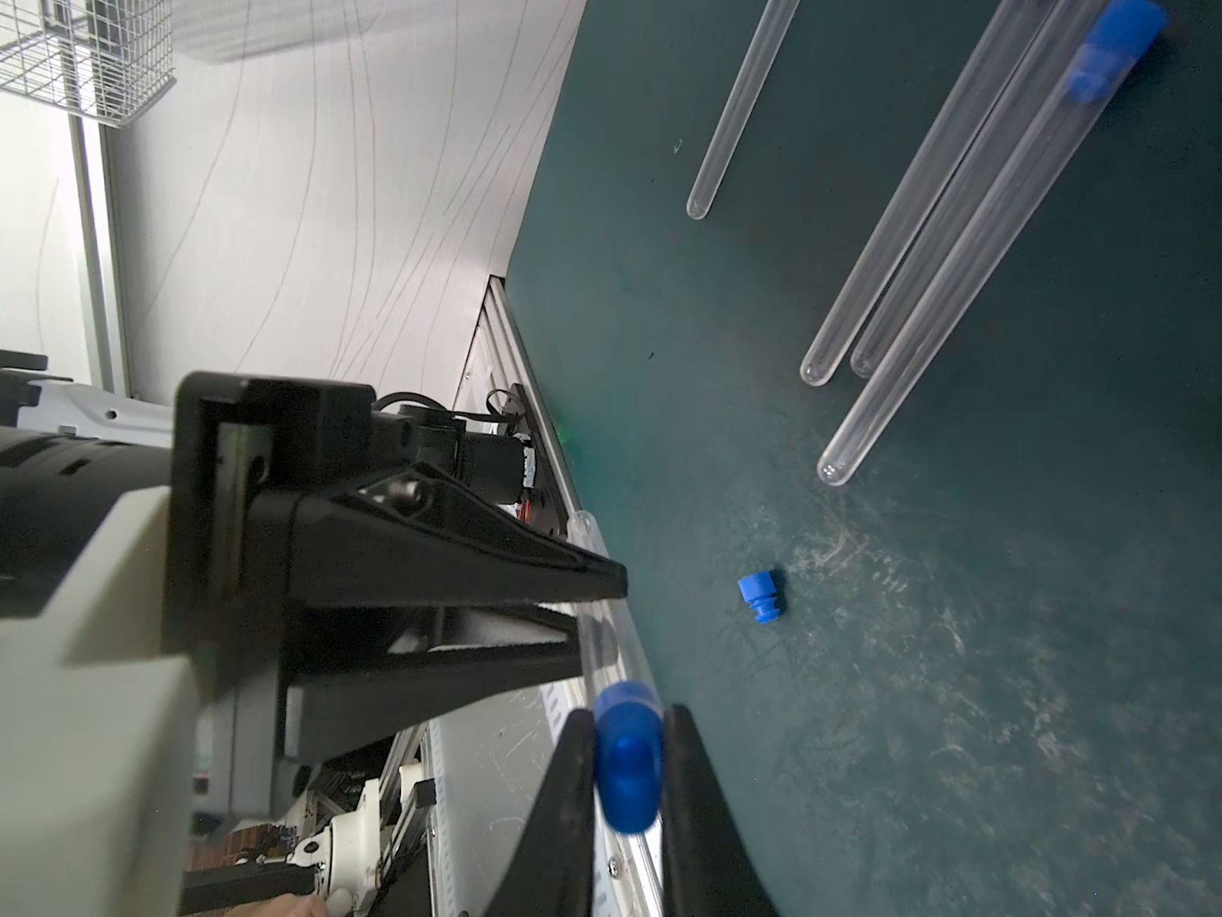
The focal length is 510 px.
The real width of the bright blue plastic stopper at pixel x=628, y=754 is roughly 1 centimetre.
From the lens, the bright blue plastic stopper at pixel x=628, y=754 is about 8 centimetres away.
